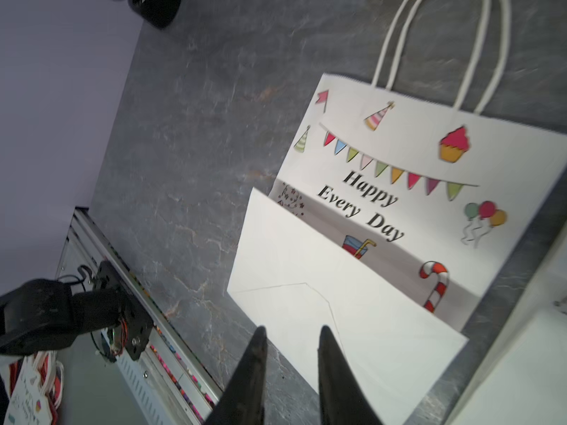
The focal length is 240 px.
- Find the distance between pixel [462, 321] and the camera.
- around 18.0cm
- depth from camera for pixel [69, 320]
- around 36.0cm
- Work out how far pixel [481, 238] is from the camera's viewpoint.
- around 17.7cm
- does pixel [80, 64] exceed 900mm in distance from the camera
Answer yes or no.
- no
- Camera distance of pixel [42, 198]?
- around 54.5cm
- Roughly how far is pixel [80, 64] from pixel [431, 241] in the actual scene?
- around 68.2cm
